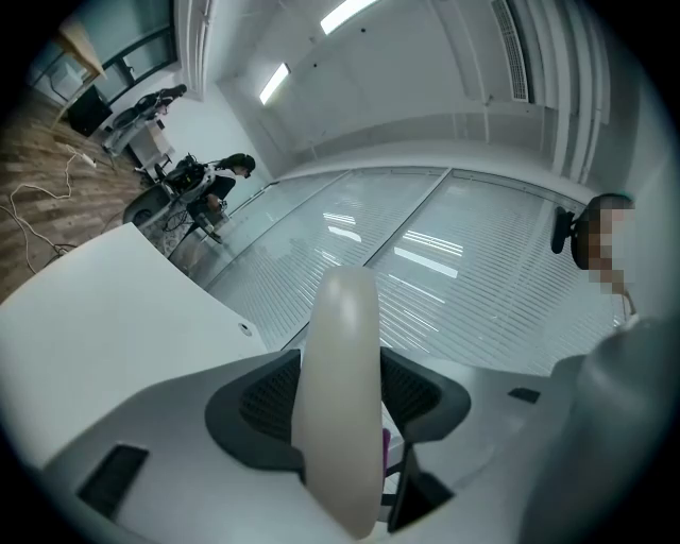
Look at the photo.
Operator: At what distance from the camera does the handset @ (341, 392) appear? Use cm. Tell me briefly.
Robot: In camera coordinates, the handset @ (341, 392) has a depth of 6.9 centimetres.
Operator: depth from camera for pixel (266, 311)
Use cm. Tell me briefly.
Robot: The camera sees pixel (266, 311) at a depth of 71.0 centimetres.
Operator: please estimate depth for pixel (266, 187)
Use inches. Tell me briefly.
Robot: Relative to the camera, pixel (266, 187) sits at a depth of 141.9 inches.
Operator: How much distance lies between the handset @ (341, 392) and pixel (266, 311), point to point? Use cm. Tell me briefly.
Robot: The Euclidean distance from the handset @ (341, 392) to pixel (266, 311) measures 73.9 centimetres.
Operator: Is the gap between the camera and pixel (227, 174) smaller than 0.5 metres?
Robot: Nope.
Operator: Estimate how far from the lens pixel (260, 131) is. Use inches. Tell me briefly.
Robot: Relative to the camera, pixel (260, 131) sits at a depth of 115.6 inches.
